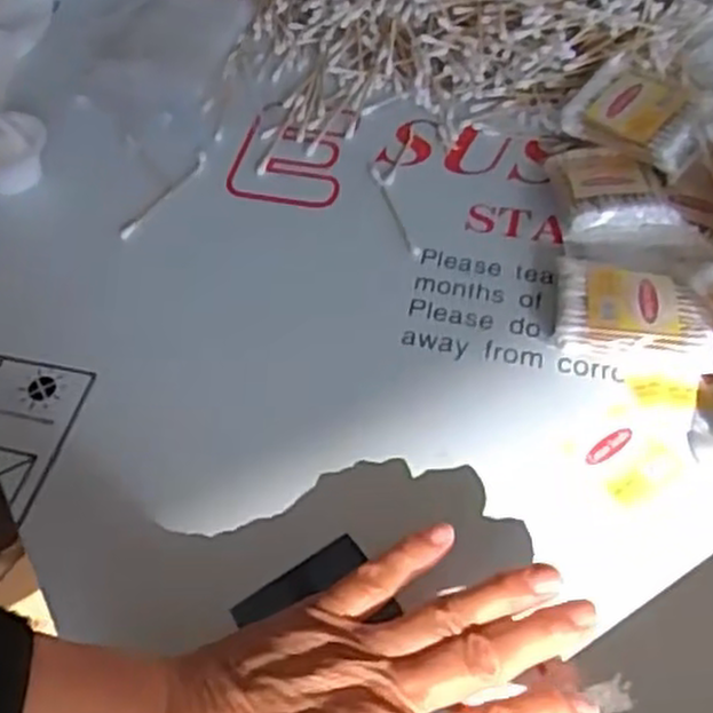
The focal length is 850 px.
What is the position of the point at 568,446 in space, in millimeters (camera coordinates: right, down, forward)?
(98, 41, 401)

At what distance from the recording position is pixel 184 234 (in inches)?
19.28

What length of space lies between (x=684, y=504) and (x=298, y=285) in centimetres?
22.1

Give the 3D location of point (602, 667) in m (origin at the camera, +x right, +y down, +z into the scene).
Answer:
(0.097, 0.122, 0.353)

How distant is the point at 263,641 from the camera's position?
1.057 ft

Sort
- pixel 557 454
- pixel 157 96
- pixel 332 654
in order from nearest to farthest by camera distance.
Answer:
pixel 332 654, pixel 557 454, pixel 157 96

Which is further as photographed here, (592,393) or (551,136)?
(551,136)

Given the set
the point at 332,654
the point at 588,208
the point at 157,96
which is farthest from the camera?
the point at 157,96

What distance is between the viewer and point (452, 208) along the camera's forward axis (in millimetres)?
491

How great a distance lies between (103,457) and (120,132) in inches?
9.08

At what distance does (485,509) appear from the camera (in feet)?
1.275

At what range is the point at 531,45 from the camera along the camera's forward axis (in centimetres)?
50.5

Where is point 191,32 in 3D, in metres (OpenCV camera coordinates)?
(-0.118, -0.232, 0.588)

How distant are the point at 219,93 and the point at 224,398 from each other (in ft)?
0.768

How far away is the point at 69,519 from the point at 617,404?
0.262 m

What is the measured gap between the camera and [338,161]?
0.517 m

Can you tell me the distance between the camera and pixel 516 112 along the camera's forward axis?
1.737 ft

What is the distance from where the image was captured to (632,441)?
404mm

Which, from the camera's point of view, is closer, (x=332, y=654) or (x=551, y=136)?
(x=332, y=654)

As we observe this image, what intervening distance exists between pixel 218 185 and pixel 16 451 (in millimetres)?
194

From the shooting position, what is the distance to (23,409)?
42.2cm

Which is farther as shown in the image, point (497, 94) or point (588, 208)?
point (497, 94)

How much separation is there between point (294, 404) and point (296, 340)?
0.039 meters
